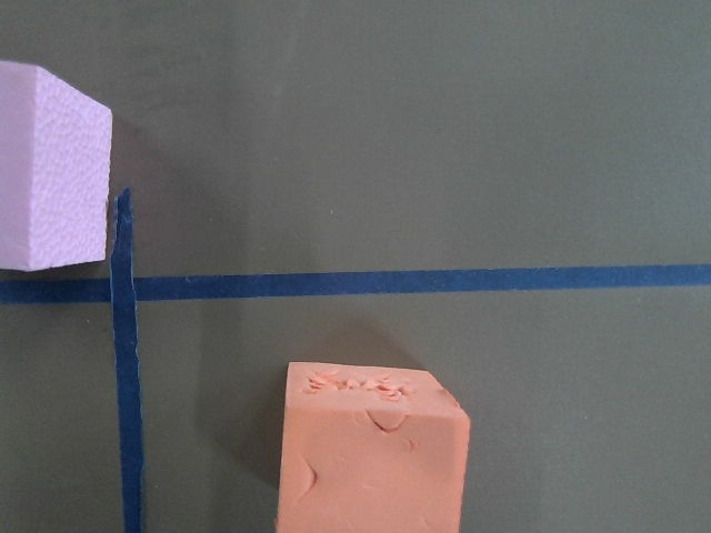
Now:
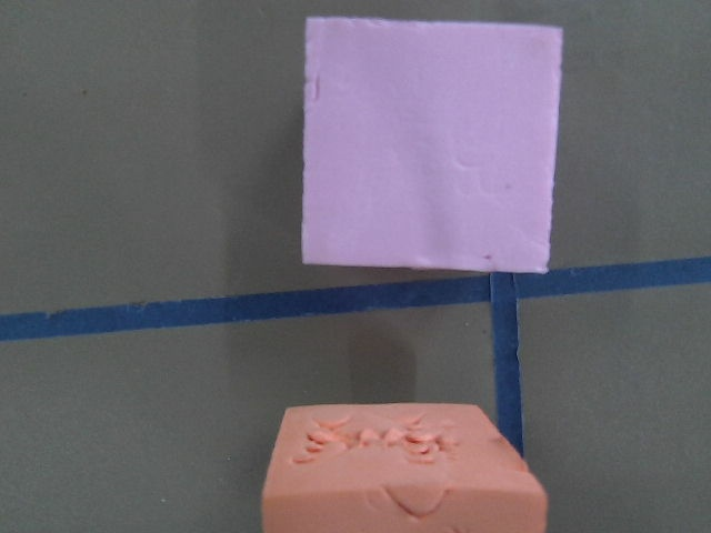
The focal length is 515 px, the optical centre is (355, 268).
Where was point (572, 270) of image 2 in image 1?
[186, 278]
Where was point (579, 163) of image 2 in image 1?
[192, 184]
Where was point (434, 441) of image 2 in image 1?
moved
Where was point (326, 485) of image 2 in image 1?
moved
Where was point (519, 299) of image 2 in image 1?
[136, 301]
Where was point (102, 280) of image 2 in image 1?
out of view
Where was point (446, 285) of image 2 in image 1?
[67, 285]
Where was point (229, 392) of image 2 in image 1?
out of view
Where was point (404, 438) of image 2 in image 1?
moved
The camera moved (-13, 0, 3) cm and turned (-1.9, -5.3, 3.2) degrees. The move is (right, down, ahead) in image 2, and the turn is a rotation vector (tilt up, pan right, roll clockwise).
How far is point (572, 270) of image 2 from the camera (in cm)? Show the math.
In image 1: (186, 278)
Lens distortion: small
With the camera's turn undone = (186, 278) rotated by (1.9, 5.3, -3.2) degrees = (238, 269)
Parallax in x = 238 - 572 = -334 px
Pixels from centre = 238 - 355 = -117 px
Depth = (focal length * move right - pixels from centre * move ahead) / parallax = (515 * (-13) - (-117) * 3) / (-334) = (-6695 - (-351)) / (-334) = -6344 / (-334) = 19.0 cm
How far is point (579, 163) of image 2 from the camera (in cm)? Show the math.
In image 1: (192, 184)
Lens distortion: small
With the camera's turn undone = (192, 184) rotated by (1.9, 5.3, -3.2) degrees = (238, 176)
Parallax in x = 238 - 579 = -341 px
Pixels from centre = 238 - 355 = -117 px
Depth = (focal length * move right - pixels from centre * move ahead) / parallax = (515 * (-13) - (-117) * 3) / (-341) = (-6695 - (-351)) / (-341) = -6344 / (-341) = 18.6 cm
